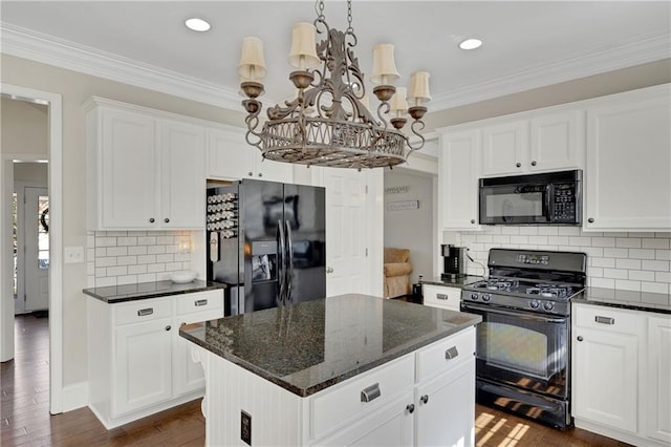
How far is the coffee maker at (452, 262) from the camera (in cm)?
371.9
